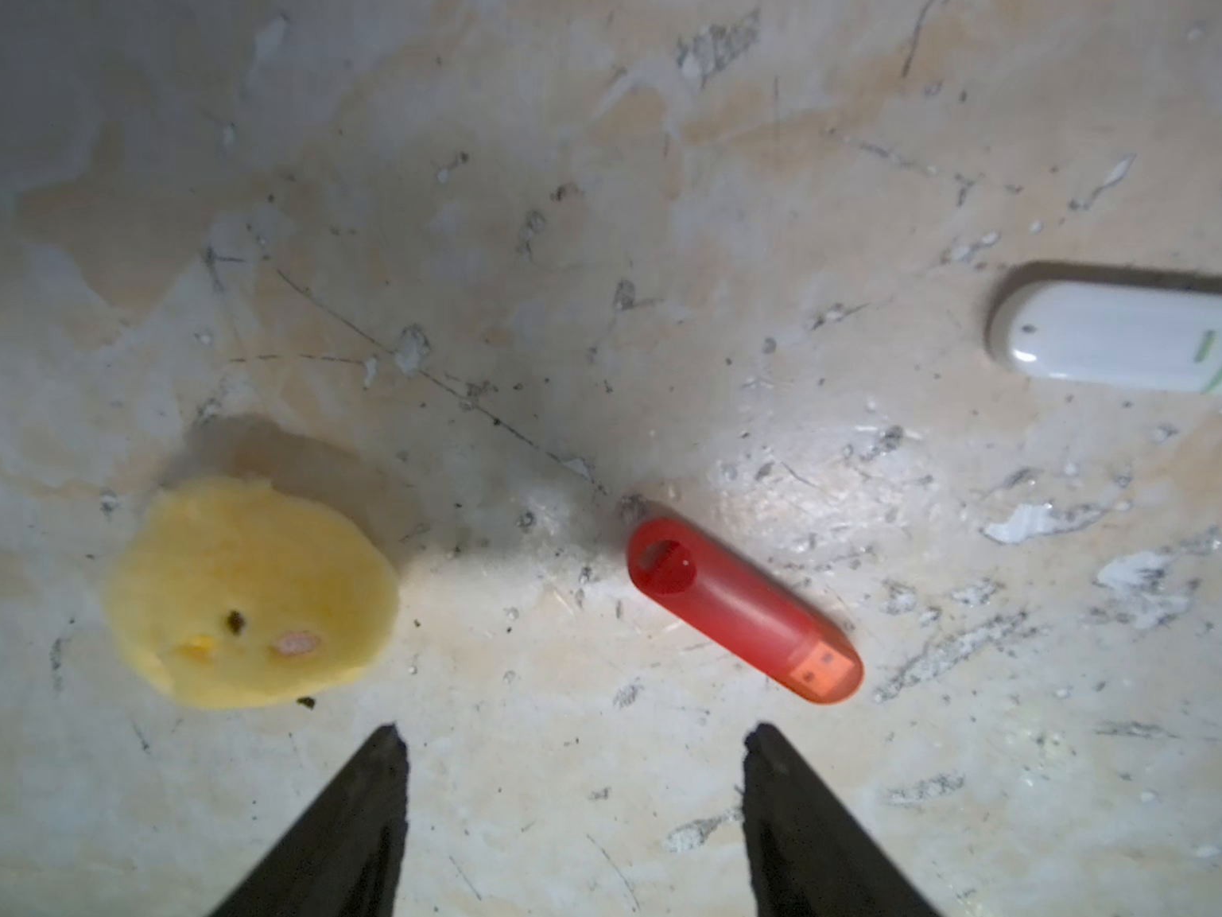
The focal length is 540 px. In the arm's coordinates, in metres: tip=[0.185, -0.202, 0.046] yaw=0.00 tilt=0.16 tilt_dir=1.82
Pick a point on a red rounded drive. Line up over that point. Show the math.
Red rounded drive: at (690, 573)
Going straight down, the gripper lands at: (601, 612)
Offset right in the picture ≈ 0.020 m
Offset up in the picture ≈ 0.015 m
Picture right, in the arm's axes = (cos(yaw), sin(yaw)) = (cos(0.00), sin(0.00)) = (1.000, 0.000)
Picture up, in the arm's axes = (-sin(yaw), cos(yaw)) = (0.000, 1.000)
Move = offset right × picture right + offset up × picture up = 0.020 × (1.000, 0.000) + 0.015 × (0.000, 1.000) = (0.020, 0.015) m
New position = tip + move = (0.185, -0.202) + (0.020, 0.015) = (0.205, -0.187) m
Length of the move = √(0.020² + 0.015²) = 0.025 m
Already lined up (within 0.02 m)? 0.025 ≥ 0.02, so no
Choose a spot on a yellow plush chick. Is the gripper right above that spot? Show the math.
Yellow plush chick: at (250, 602)
Going straight down, the gripper lands at: (601, 612)
Offset right in the picture ≈ -0.066 m
Offset up in the picture ≈ 0.019 m
Picture right, in the arm's axes = (cos(yaw), sin(yaw)) = (cos(0.00), sin(0.00)) = (1.000, 0.000)
Picture up, in the arm's axes = (-sin(yaw), cos(yaw)) = (0.000, 1.000)
Move = offset right × picture right + offset up × picture up = -0.066 × (1.000, 0.000) + 0.019 × (0.000, 1.000) = (-0.066, 0.019) m
New position = tip + move = (0.185, -0.202) + (-0.066, 0.019) = (0.119, -0.183) m
Length of the move = √((-0.066)² + 0.019²) = 0.069 m
Lined up (within 0.02 m)? 0.069 ≥ 0.02, so no
